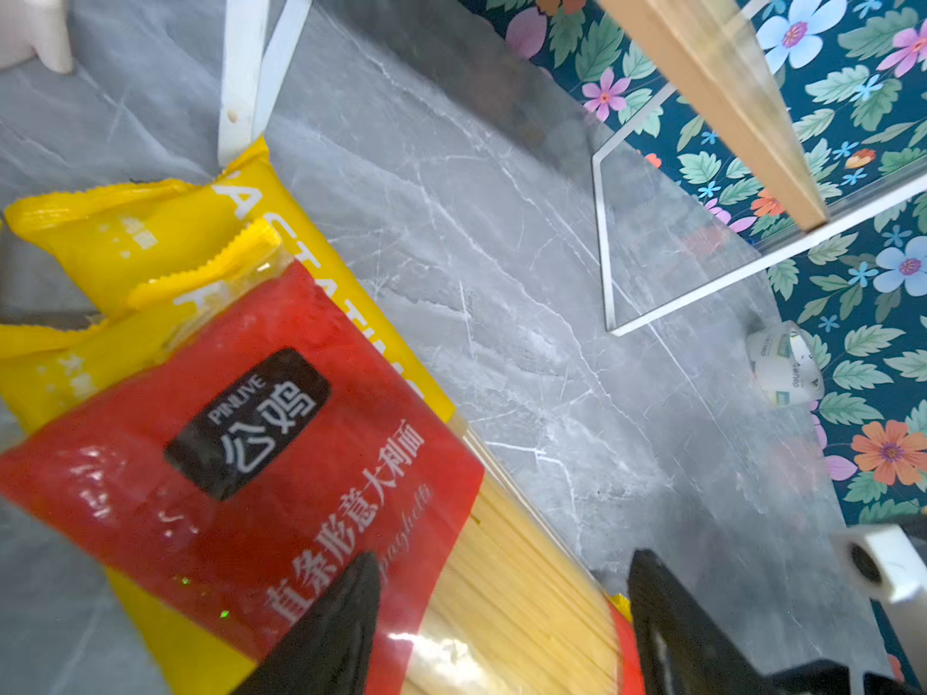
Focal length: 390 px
A gripper heading camera-right to come level with the yellow packet at (123, 235) halts here. Which error is this, stopped short or overshot? -> Overshot.
If this photo were flipped vertically, which side of the red-ended packet at (266, 459) would the yellow packet at (123, 235) appear on, right or left? -> Left.
